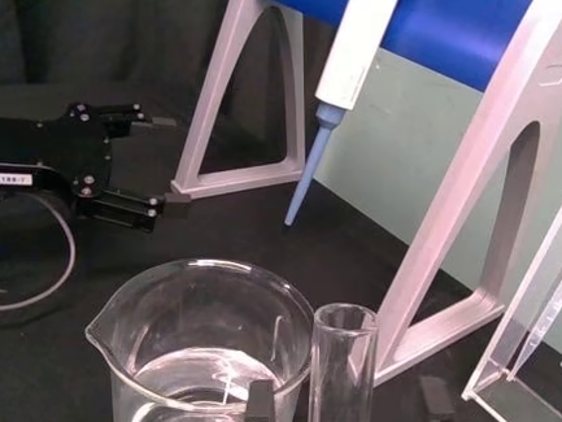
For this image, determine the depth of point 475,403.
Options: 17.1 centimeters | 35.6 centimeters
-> 35.6 centimeters
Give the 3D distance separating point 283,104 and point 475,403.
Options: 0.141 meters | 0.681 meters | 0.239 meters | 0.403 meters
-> 0.681 meters
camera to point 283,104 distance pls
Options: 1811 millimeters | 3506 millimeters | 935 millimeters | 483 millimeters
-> 935 millimeters
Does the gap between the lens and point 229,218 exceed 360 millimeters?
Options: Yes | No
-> Yes
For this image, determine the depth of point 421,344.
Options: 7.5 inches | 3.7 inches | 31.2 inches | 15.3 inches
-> 15.3 inches
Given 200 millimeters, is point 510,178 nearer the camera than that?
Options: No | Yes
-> No
